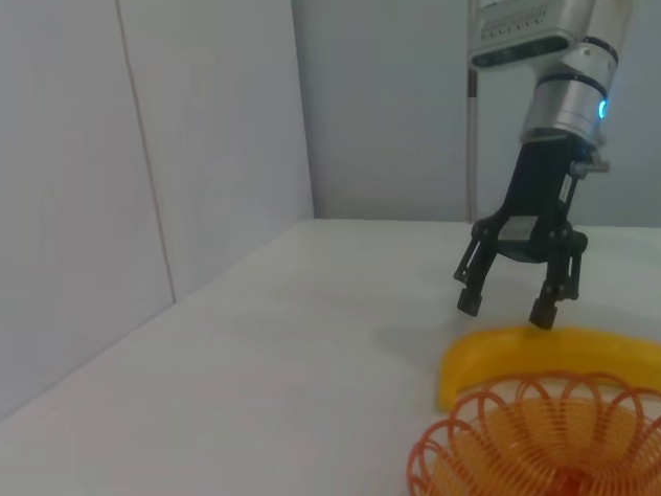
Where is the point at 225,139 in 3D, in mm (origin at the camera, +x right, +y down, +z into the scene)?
(-121, -125, 733)

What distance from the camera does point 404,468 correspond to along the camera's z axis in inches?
15.34

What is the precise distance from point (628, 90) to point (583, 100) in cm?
34.9

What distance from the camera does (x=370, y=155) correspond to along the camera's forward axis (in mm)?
892

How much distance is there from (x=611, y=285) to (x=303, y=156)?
45.6 cm

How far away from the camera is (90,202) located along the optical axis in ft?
1.823

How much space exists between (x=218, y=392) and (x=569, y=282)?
276 millimetres

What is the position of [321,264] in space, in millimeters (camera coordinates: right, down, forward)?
(-11, 19, 754)

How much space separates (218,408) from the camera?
47.4 centimetres

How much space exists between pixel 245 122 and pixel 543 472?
54.3 cm

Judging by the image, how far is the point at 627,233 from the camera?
2.483ft

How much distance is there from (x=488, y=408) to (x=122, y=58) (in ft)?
1.424

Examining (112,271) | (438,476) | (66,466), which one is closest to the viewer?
(438,476)

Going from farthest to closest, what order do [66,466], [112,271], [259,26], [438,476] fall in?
[259,26]
[112,271]
[66,466]
[438,476]

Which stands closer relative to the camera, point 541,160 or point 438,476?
point 438,476

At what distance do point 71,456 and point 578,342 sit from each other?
36.4cm

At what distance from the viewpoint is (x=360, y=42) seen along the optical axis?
84.7 centimetres

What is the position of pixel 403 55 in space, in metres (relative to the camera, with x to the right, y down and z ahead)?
(0.094, -0.249, 0.832)

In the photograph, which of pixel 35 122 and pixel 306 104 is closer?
pixel 35 122

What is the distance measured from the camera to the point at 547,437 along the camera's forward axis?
37.8 centimetres

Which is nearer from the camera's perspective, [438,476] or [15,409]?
[438,476]

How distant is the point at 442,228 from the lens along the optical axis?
0.845 metres

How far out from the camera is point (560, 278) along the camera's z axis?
45.9 cm
